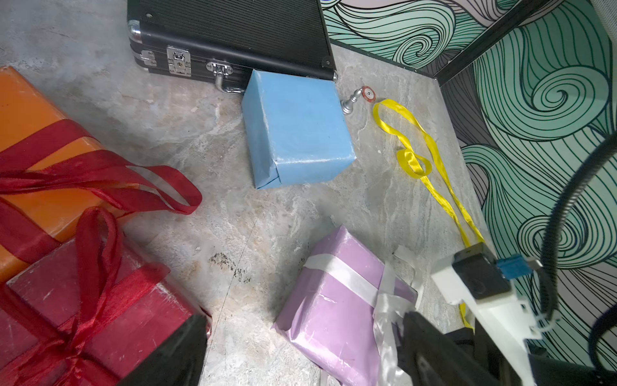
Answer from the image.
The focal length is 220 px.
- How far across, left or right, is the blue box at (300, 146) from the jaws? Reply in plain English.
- Seen from the wrist camera, the blue box at (300, 146) is offset from the fingertips by 4 millimetres left.
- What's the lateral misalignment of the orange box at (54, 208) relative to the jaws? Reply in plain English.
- The left/right gap between the gripper fingers and the orange box at (54, 208) measures 191 millimetres left.
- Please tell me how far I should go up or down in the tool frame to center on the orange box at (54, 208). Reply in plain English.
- Measured in the wrist cam image, the orange box at (54, 208)'s vertical distance from the end effector's aim line is 7 millimetres up.
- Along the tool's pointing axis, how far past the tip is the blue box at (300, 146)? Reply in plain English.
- Measured along the approach axis, the fingertips are short of the blue box at (300, 146) by 215 millimetres.
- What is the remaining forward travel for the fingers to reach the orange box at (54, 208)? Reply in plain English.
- The along-axis distance from the fingertips to the orange box at (54, 208) works out to 82 millimetres.
